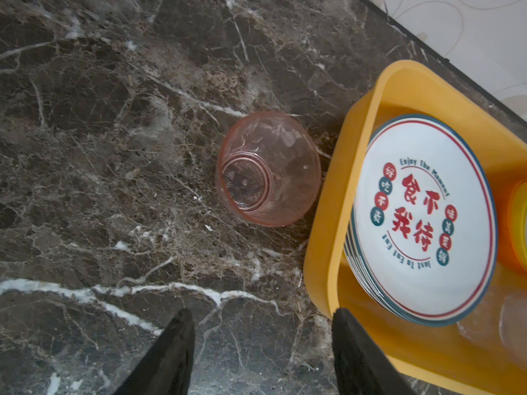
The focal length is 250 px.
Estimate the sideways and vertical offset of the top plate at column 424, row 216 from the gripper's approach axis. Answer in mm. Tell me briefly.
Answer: The gripper should go 181 millimetres right and 64 millimetres down.
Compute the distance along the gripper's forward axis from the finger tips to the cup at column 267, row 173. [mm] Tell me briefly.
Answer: Approx. 165 millimetres.
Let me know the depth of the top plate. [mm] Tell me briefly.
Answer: Maybe 272 millimetres.
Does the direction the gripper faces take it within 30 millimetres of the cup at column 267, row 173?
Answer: Yes
